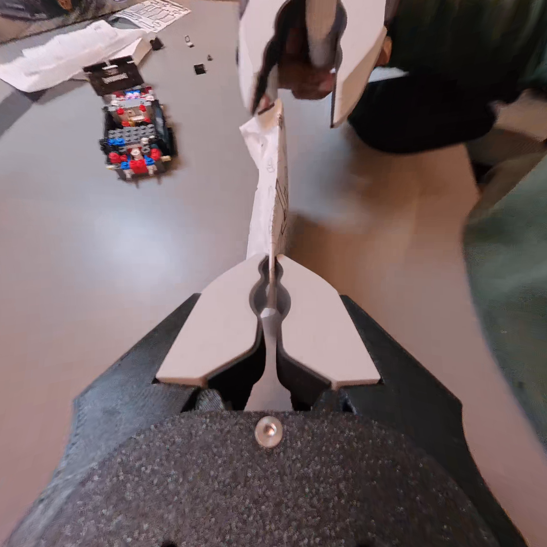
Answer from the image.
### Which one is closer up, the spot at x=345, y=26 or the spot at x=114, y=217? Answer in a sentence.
Looking at the spot at x=345, y=26 and the spot at x=114, y=217, the camera sits closer to the spot at x=345, y=26.

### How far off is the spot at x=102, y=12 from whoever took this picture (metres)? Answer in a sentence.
Measured from the camera, the spot at x=102, y=12 is 0.423 metres away.

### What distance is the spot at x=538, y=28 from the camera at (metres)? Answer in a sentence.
The scene depth at the spot at x=538, y=28 is 0.225 metres.

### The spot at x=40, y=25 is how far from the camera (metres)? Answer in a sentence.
The photo places the spot at x=40, y=25 at a depth of 0.388 metres.

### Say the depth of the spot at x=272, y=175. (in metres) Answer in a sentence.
The camera is separated from the spot at x=272, y=175 by 0.139 metres.

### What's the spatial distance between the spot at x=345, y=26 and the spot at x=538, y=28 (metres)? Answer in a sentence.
The segment joining the spot at x=345, y=26 and the spot at x=538, y=28 has a length of 0.251 metres.

